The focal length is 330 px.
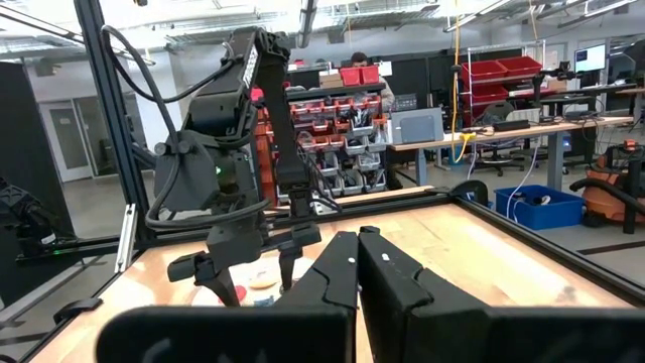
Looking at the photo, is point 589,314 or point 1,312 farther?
point 1,312

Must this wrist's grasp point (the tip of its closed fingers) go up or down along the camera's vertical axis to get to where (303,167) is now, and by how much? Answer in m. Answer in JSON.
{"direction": "up", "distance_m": 0.049}

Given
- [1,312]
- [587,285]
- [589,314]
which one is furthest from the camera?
[1,312]

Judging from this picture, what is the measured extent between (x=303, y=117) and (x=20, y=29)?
12.658 feet

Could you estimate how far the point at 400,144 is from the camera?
2251 millimetres

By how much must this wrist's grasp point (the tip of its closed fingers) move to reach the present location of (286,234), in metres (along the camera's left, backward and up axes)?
(0.056, -0.286, -0.044)

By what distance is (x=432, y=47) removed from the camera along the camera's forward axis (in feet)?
15.17

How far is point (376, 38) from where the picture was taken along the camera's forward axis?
4.60 meters

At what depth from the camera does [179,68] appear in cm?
458.5

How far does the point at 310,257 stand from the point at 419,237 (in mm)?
204

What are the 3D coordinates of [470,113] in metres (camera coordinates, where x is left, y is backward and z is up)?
(-1.379, -3.067, 0.652)

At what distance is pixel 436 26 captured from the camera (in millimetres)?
4597

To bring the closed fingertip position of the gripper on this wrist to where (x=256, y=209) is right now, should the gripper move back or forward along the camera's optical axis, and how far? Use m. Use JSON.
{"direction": "forward", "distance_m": 0.232}

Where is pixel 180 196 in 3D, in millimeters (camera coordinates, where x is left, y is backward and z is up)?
(135, -306, -13)

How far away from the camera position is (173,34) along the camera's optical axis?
4.40 metres

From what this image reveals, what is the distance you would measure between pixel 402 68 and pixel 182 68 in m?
3.03

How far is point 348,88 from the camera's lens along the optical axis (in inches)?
84.97

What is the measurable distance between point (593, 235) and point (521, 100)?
139.1 centimetres

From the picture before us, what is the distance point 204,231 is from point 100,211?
10.779ft

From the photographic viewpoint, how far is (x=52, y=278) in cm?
240.8

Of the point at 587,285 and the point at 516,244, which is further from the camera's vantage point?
the point at 516,244

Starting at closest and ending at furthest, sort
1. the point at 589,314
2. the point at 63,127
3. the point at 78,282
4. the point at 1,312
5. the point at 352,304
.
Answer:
1. the point at 589,314
2. the point at 352,304
3. the point at 1,312
4. the point at 78,282
5. the point at 63,127

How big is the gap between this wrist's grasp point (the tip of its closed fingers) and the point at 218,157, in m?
0.26

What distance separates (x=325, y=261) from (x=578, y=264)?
0.50 metres

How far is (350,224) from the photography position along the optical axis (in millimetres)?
710

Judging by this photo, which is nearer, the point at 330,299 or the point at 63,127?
the point at 330,299

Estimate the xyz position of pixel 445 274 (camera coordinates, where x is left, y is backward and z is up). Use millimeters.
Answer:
(-176, -470, -133)
